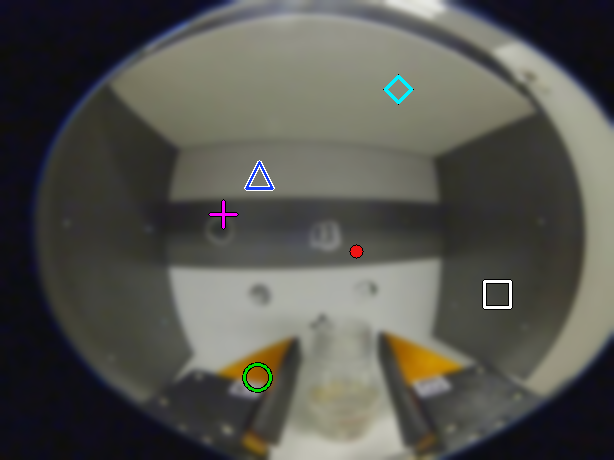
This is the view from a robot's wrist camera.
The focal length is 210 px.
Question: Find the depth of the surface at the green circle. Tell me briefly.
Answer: Around 0.076 metres.

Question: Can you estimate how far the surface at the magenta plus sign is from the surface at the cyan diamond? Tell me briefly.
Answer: 0.323 metres

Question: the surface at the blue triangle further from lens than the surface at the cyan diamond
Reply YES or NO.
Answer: YES

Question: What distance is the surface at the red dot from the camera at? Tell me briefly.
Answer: Its depth is about 0.330 metres.

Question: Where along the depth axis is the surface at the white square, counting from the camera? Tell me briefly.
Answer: It's 0.193 metres away.

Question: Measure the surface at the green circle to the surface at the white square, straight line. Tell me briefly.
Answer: Somewhere around 0.333 metres.

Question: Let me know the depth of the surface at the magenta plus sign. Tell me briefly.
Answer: The depth is 0.318 metres.

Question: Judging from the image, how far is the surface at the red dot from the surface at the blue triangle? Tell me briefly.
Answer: They're about 0.216 metres apart.

